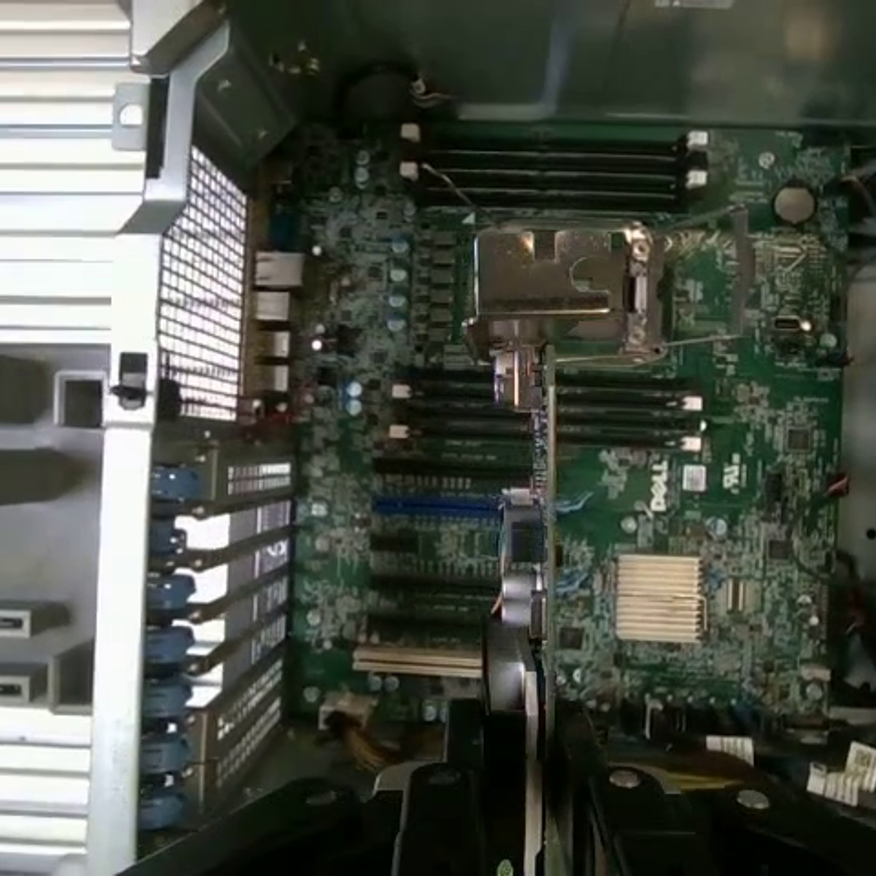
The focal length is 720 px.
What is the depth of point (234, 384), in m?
0.322
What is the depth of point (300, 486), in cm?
38.9
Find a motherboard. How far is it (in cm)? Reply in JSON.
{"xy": [699, 437], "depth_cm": 37.3}
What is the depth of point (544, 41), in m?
0.314
